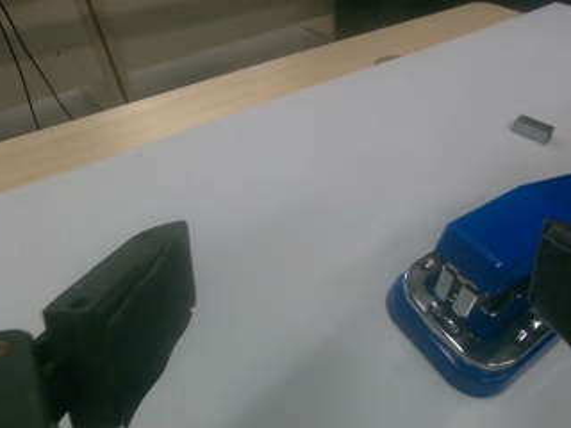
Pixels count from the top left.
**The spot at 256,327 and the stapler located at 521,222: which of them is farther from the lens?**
the spot at 256,327

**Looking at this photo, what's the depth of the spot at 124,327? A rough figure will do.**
about 6 cm

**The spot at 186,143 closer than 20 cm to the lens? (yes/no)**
no

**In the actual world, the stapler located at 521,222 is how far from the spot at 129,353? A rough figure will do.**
about 12 cm

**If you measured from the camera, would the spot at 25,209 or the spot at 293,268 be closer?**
the spot at 293,268

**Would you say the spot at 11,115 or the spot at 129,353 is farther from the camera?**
the spot at 11,115

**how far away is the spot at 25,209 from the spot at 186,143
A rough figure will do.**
about 10 cm

